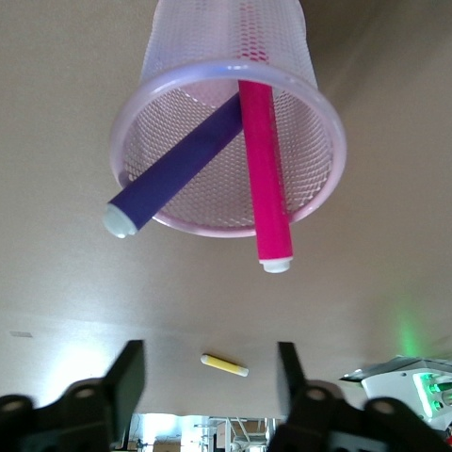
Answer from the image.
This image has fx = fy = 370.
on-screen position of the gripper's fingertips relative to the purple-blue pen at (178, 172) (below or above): Below.
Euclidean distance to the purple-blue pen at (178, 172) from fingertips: 85 millimeters.
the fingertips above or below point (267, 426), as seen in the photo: Above.
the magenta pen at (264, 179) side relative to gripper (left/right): Right.
